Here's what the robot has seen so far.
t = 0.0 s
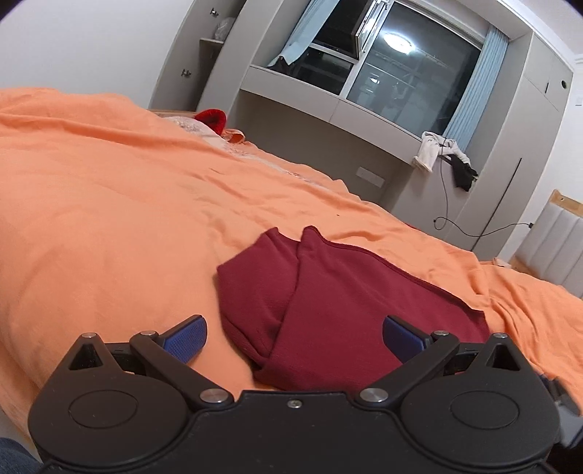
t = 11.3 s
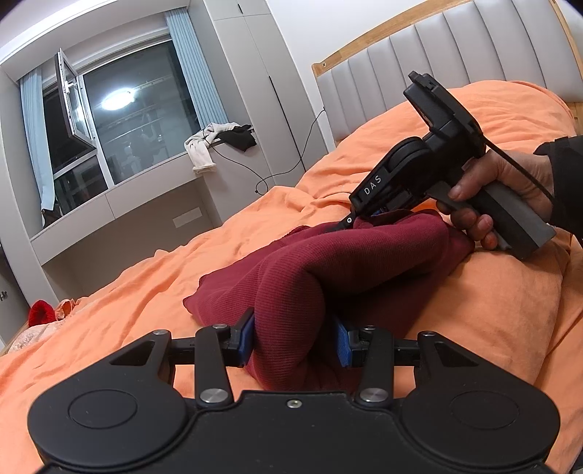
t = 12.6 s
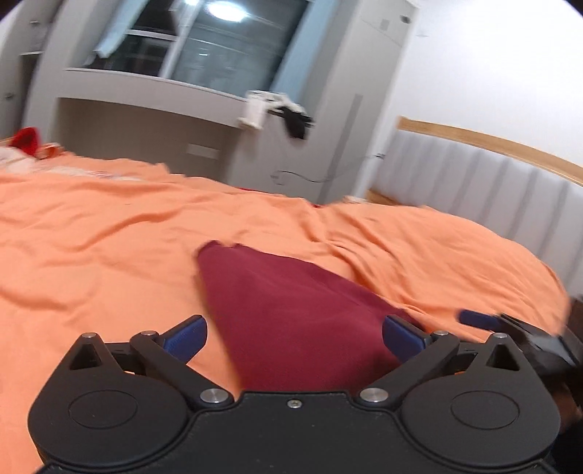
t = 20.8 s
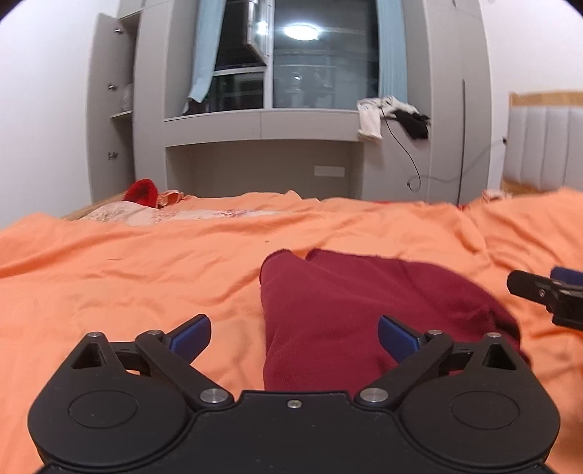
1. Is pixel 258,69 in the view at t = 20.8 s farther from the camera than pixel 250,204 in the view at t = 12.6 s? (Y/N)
Y
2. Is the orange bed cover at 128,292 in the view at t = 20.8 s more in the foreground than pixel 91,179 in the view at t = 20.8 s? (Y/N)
Y
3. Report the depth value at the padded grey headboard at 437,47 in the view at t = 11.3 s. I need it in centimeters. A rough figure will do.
75
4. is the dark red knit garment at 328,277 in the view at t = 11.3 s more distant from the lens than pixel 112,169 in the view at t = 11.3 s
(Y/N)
N
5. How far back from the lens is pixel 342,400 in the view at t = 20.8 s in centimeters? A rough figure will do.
6
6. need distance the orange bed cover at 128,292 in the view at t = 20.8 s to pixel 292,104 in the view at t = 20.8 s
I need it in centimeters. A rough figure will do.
239
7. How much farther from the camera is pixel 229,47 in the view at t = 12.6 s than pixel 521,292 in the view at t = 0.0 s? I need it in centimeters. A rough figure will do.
141
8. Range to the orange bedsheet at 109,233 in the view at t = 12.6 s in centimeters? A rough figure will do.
32
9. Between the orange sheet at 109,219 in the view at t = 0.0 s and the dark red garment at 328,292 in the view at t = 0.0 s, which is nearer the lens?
orange sheet
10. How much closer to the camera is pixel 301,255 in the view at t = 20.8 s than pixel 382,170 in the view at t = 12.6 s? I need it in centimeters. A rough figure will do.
111
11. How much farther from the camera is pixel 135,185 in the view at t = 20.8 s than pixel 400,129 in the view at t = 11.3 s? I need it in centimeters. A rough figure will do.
52
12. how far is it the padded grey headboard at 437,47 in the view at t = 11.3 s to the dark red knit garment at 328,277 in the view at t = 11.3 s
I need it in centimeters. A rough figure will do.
117
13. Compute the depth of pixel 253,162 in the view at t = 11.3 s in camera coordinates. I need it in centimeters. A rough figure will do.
185
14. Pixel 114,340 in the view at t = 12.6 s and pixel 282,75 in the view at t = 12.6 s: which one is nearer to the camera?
pixel 114,340 in the view at t = 12.6 s
